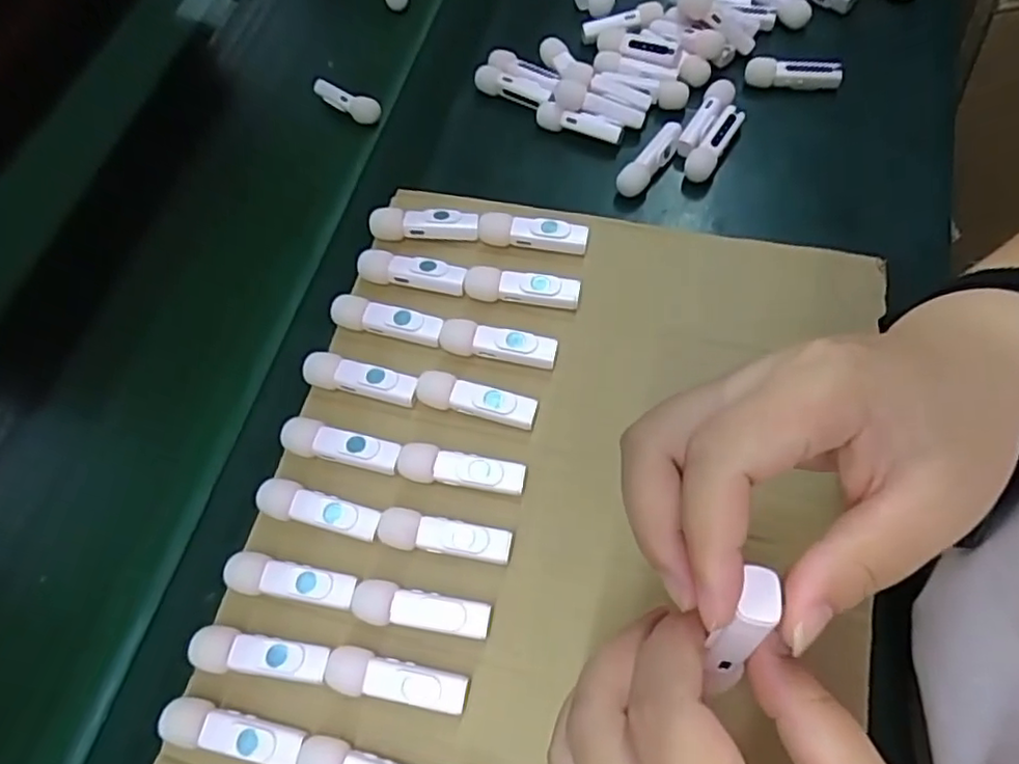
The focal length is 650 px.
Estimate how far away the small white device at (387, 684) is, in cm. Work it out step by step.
Opposite edges: (326, 664), (465, 699)
Actual span ≈ 6.4 cm
Span in the image = √((465 - 326)² + (699 - 664)²) = 143 px
Distance from the camera = focal length × actual span / span in the image = 650 × 6.4 / 143 = 29.1 cm
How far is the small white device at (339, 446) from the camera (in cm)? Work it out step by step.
Opposite edges: (281, 431), (396, 460)
Actual span ≈ 6.2 cm
Span in the image = √((396 - 281)² + (460 - 431)²) = 119 px
Distance from the camera = focal length × actual span / span in the image = 650 × 6.2 / 119 = 33.9 cm
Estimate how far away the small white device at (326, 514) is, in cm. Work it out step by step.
Opposite edges: (256, 493), (378, 523)
Actual span ≈ 6.3 cm
Span in the image = √((378 - 256)² + (523 - 493)²) = 126 px
Distance from the camera = focal length × actual span / span in the image = 650 × 6.3 / 126 = 32.5 cm
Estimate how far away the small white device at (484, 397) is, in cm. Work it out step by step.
Opposite edges: (416, 384), (536, 413)
Actual span ≈ 6.6 cm
Span in the image = √((536 - 416)² + (413 - 384)²) = 123 px
Distance from the camera = focal length × actual span / span in the image = 650 × 6.6 / 123 = 34.9 cm
